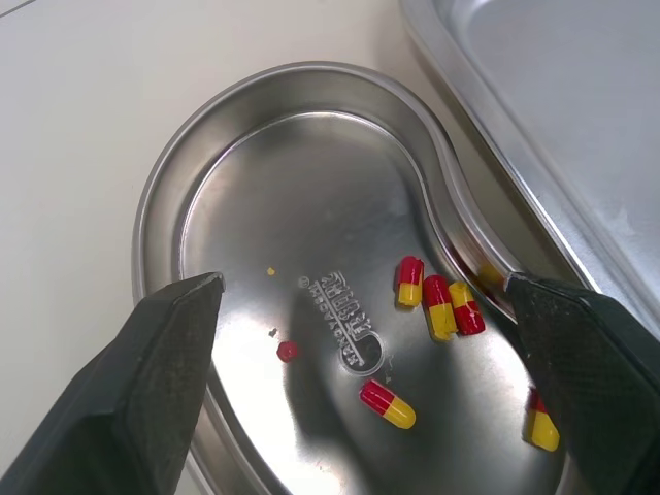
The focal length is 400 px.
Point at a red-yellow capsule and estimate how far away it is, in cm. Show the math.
Position in the image: (374, 394)
Opposite edges: (363, 387), (414, 423)
Apparent size = sqrt((414 - 363)^2 + (423 - 387)^2) = 62 px
Actual size ≈ 1.9 cm
Depth = focal length * actual size / apparent size = 400 * 1.9 / 62 = 12.3 cm
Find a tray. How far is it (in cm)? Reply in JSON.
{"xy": [315, 174], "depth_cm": 16.3}
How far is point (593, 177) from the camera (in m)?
0.151
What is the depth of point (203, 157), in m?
0.157
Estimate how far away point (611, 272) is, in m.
0.122
